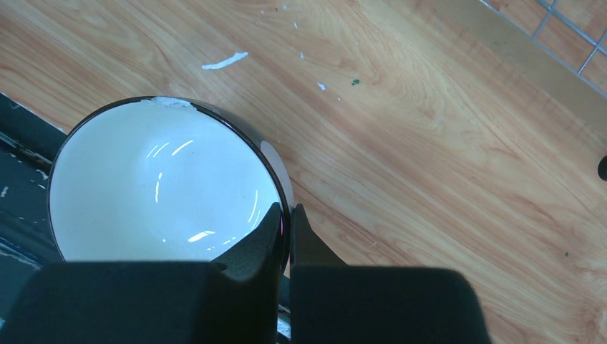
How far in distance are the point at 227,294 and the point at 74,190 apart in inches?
5.46

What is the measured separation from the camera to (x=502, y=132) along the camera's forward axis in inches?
9.46

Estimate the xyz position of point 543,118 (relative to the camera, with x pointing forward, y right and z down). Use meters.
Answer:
(0.240, 0.192, -0.041)

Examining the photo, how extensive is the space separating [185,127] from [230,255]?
3.76 inches

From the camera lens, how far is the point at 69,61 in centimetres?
21.3

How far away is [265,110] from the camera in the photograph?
22.6cm

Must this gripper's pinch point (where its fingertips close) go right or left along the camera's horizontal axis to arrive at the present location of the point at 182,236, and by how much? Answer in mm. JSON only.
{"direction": "left", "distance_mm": 61}

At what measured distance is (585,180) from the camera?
0.824 ft

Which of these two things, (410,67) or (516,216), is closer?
(410,67)

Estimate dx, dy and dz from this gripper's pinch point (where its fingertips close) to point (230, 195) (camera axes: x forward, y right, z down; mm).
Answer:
(23, -33, -6)

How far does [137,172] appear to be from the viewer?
16.6 cm

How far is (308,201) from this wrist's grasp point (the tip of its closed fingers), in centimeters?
9.2

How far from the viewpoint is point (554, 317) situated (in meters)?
0.271

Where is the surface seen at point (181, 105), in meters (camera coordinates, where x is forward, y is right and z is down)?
(0.126, -0.049, -0.026)

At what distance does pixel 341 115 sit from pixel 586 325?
29.1cm

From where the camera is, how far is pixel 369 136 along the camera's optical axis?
0.234 meters

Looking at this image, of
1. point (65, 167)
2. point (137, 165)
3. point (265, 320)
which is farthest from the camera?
point (137, 165)

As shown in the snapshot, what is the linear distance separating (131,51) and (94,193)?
0.115m

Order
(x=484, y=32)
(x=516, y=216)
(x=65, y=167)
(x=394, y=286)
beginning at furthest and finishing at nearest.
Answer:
(x=516, y=216), (x=484, y=32), (x=65, y=167), (x=394, y=286)

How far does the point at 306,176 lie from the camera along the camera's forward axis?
0.236 meters

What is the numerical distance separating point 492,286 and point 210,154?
257 mm

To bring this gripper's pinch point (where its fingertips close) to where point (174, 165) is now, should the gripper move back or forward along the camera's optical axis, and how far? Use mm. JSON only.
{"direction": "forward", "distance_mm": 21}

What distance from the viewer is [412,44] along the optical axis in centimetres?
22.5

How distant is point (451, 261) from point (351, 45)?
0.628 ft

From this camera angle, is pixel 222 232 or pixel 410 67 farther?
pixel 410 67

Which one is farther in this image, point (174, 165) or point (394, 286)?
point (174, 165)

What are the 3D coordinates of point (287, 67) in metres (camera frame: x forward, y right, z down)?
(0.222, -0.010, -0.074)
